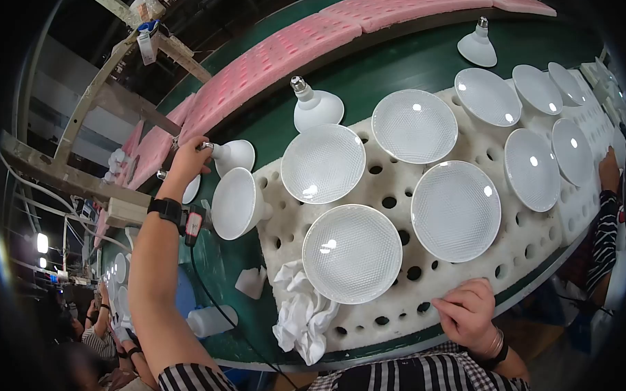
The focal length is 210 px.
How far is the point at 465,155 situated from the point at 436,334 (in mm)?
306

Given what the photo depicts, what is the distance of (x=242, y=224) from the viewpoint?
29.7cm

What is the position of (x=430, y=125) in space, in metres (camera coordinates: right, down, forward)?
(0.149, -0.089, 0.228)

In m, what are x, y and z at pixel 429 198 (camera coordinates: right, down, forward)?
(0.130, 0.003, 0.210)

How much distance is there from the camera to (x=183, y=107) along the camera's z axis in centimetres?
63.5

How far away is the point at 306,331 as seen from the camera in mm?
271

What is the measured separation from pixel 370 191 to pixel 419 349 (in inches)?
11.91

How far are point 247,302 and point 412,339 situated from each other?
0.340 meters

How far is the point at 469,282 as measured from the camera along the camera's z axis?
22.3 centimetres

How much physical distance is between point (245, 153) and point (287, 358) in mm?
476

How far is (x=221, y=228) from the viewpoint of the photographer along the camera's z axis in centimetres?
31.9

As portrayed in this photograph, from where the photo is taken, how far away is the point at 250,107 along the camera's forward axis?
0.542 m

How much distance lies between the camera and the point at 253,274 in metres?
0.400

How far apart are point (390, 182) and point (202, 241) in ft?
1.547

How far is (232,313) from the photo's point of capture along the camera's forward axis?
1.323 feet

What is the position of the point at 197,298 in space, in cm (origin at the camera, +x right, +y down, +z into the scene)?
(-31.2, 27.7, 45.5)

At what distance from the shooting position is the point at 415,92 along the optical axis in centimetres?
24.5

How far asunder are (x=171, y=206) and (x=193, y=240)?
67 millimetres
